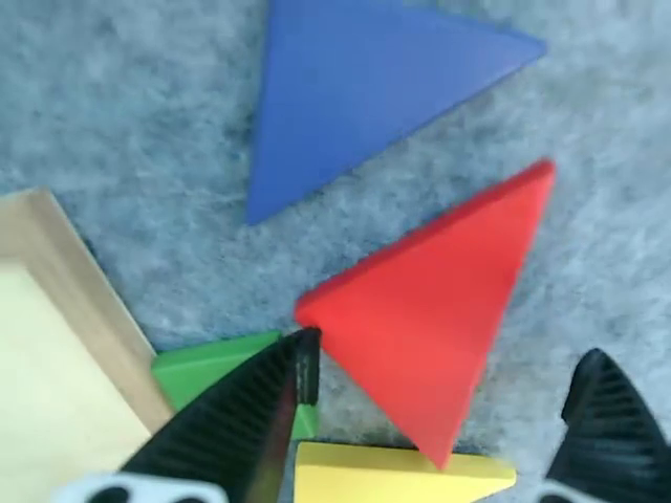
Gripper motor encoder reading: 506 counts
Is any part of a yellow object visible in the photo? Yes, it is.
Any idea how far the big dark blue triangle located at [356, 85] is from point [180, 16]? approximately 3 cm
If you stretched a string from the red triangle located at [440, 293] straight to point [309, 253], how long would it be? approximately 3 cm
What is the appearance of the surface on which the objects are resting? The objects are resting on a mottled grey surface.
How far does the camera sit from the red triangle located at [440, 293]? approximately 11 cm
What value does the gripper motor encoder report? 506 counts
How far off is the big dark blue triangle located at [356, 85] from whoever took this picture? approximately 8 cm
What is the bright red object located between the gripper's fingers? It is a flat, triangular piece.
